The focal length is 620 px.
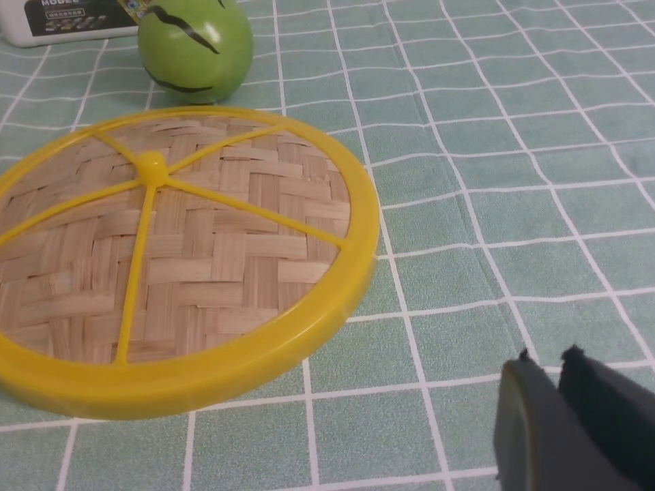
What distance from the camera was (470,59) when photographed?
18.28 inches

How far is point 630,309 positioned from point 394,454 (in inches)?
5.11

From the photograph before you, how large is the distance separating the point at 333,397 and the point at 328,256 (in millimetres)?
66

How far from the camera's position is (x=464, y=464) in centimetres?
23.3

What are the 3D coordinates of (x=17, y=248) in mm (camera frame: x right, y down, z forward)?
(-151, 1, 298)

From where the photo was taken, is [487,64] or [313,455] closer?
[313,455]

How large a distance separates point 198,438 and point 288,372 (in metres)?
0.046

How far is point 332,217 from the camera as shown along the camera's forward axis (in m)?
0.307

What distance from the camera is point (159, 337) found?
0.844ft

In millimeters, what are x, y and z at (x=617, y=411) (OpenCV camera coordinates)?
(42, 24, 92)

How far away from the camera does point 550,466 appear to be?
8.2cm

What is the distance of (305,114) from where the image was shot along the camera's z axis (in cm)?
42.3

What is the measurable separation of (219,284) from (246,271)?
14mm

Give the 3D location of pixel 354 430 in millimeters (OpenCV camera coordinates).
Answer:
(11, 74, 246)

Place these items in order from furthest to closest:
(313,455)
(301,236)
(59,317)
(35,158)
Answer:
(35,158) → (301,236) → (59,317) → (313,455)

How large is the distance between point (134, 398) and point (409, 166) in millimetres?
210

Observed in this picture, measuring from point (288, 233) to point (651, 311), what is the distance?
167 mm

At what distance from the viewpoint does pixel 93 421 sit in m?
0.252

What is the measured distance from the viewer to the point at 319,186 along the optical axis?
0.326 meters

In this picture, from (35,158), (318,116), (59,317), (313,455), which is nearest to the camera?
(313,455)

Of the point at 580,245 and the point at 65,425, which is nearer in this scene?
the point at 65,425

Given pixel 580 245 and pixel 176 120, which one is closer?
pixel 580 245

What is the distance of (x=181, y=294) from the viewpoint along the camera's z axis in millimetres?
269
